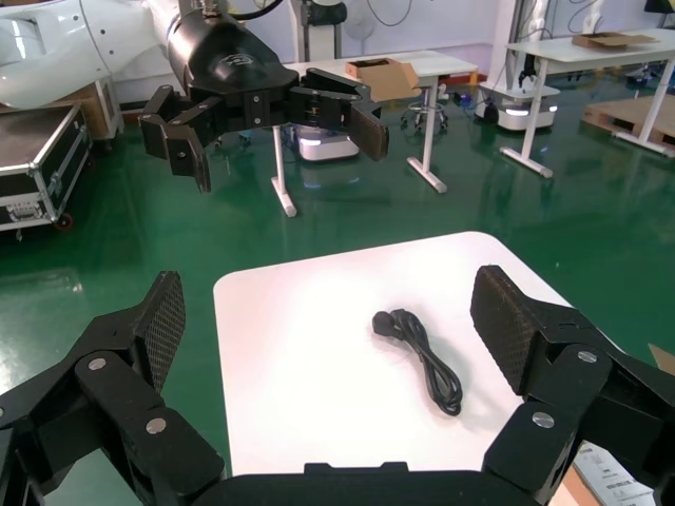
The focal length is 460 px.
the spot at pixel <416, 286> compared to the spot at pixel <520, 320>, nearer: The spot at pixel <520, 320>
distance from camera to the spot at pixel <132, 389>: 0.089 metres
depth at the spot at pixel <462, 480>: 0.069 metres
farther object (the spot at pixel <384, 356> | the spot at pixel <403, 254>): The spot at pixel <403, 254>
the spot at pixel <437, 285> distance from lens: 0.839 metres
